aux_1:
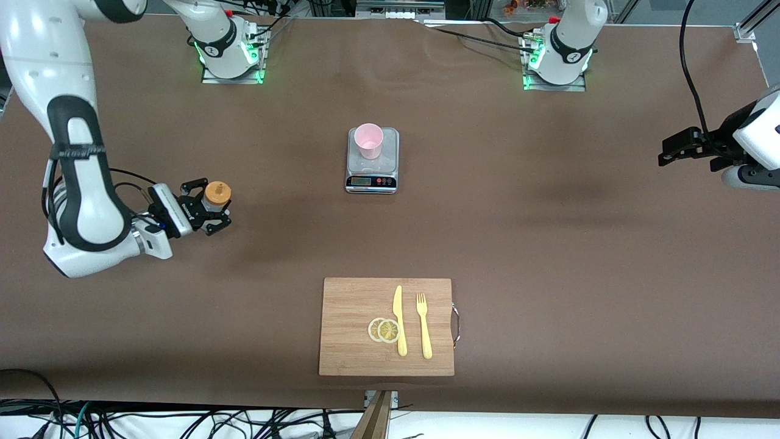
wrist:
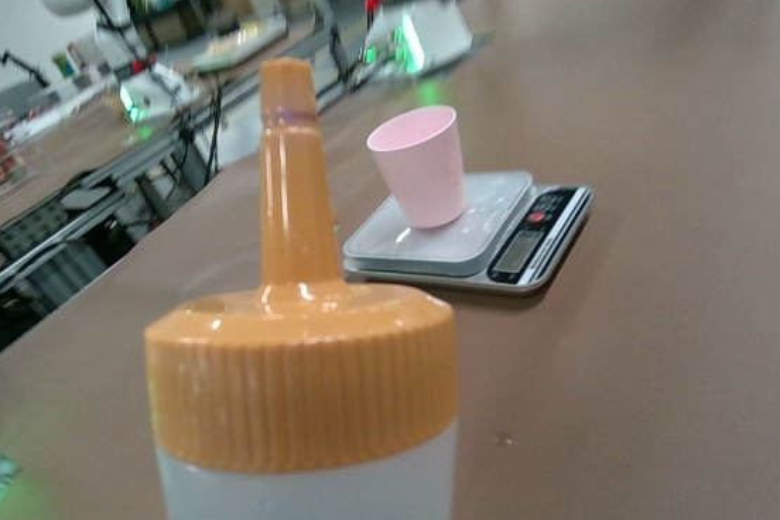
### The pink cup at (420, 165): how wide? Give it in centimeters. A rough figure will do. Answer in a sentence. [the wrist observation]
I'd say 7 centimetres.

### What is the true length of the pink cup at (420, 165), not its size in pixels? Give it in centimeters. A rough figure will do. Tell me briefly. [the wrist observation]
About 10 centimetres, I think.

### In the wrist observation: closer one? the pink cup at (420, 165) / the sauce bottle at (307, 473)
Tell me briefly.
Should be the sauce bottle.

